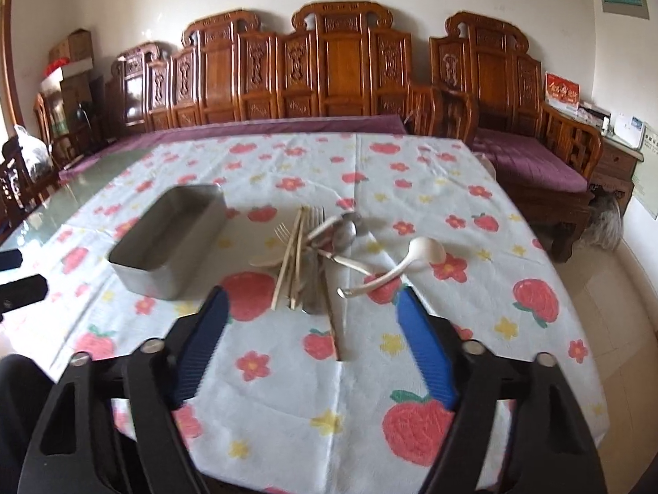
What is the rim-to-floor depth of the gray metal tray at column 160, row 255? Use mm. 52
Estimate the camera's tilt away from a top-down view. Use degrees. 49
